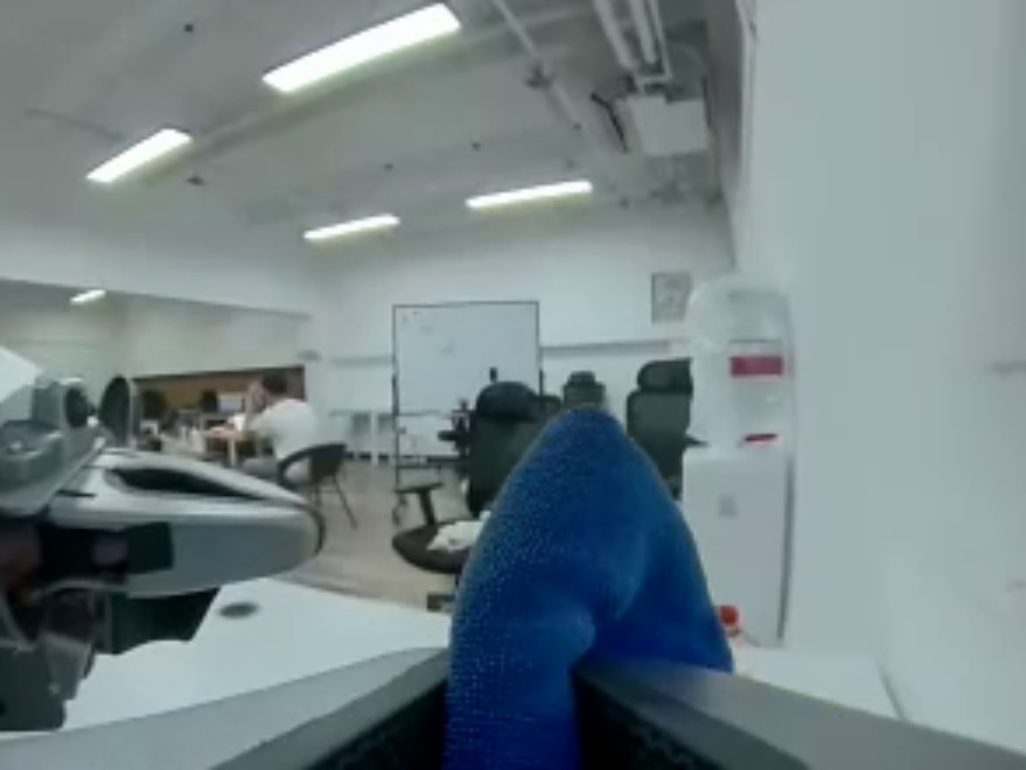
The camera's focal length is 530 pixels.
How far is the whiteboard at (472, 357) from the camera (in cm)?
434.3
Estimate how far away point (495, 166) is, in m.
4.949
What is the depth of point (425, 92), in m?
3.936
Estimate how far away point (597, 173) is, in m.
4.832
